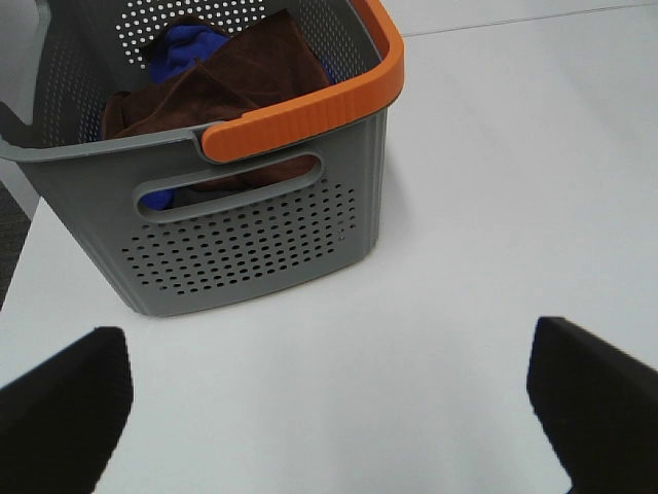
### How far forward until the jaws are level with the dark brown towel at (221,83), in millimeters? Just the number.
414

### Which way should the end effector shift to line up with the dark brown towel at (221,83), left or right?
left

